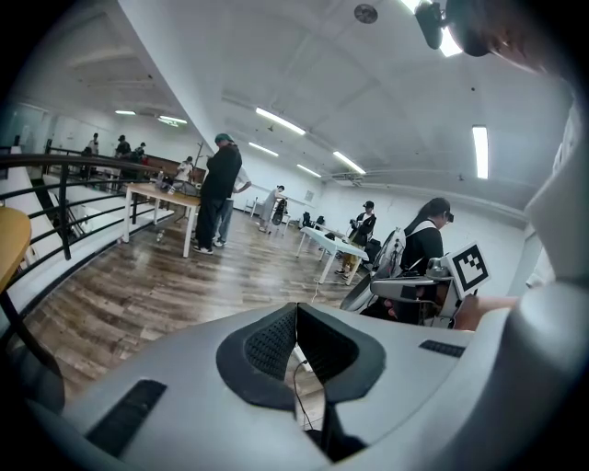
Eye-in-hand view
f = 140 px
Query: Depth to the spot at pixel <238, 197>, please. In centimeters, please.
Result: About 642 centimeters.
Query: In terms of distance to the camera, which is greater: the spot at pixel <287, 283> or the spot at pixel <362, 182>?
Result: Farther: the spot at pixel <362, 182>
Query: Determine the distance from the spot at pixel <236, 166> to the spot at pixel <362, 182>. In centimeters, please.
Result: Just about 470 centimeters.
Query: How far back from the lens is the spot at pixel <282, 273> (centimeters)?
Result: Depth: 226 centimeters.
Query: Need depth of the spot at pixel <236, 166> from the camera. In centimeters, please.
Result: Around 165 centimeters.
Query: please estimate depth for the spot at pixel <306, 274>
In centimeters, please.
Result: Around 257 centimeters.
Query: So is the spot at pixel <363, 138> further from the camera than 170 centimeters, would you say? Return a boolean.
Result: True
